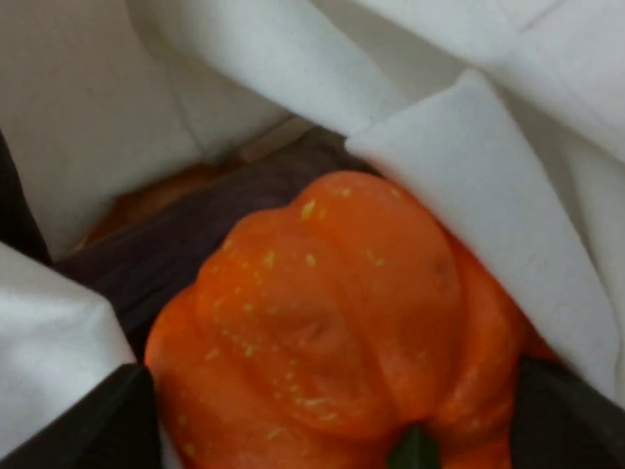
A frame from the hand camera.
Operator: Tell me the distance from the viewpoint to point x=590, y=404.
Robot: 9.5 centimeters
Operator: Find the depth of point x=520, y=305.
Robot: 11.8 centimeters
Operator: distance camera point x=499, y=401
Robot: 11.6 centimeters
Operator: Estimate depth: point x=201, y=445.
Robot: 11.0 centimeters
